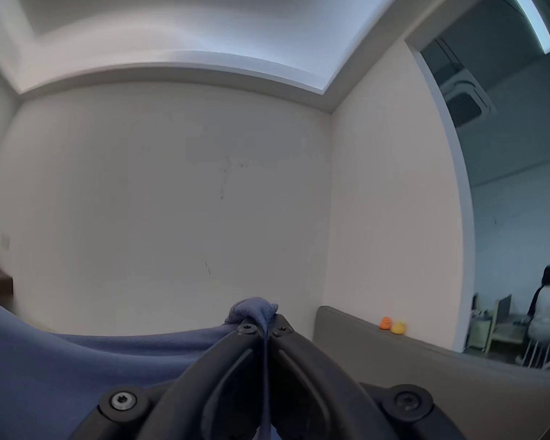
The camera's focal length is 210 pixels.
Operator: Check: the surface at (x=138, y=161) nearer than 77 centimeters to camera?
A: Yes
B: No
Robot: B
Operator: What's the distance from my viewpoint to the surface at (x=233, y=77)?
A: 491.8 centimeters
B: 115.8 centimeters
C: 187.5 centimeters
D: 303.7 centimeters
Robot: B
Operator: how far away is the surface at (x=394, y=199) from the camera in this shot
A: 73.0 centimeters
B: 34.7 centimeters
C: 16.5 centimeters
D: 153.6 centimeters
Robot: A
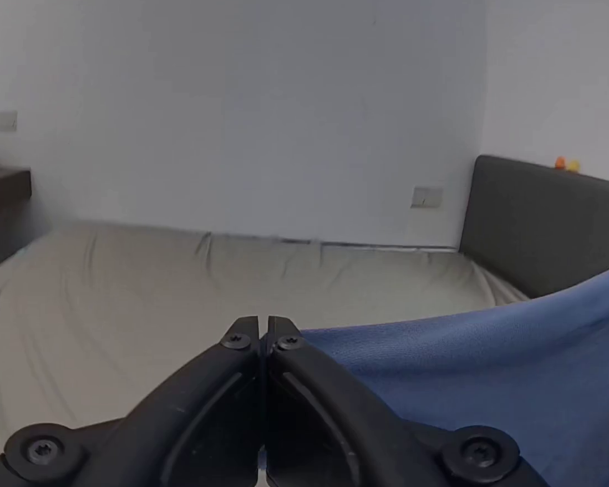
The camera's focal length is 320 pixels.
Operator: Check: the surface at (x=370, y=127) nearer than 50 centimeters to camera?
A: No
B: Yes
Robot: A
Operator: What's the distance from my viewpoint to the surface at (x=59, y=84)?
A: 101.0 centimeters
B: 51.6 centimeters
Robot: A
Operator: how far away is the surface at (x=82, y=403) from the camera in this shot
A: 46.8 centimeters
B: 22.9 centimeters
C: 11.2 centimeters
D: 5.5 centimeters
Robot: A
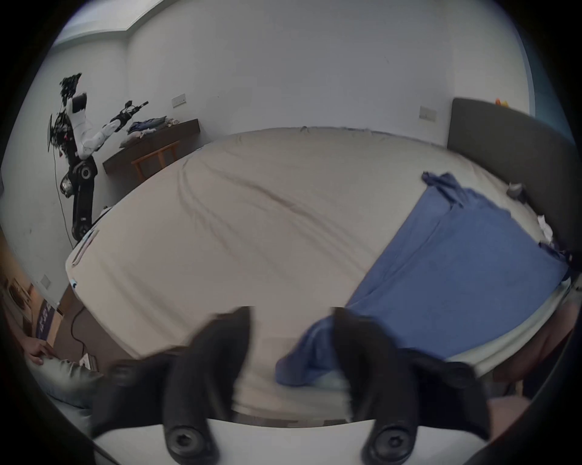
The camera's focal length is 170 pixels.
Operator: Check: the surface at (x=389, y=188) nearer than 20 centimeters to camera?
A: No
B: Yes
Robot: A
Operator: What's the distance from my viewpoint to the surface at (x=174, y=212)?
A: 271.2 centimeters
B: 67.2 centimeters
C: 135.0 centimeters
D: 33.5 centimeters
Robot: D
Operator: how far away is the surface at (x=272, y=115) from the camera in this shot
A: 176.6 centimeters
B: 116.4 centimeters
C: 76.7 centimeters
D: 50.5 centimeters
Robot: B
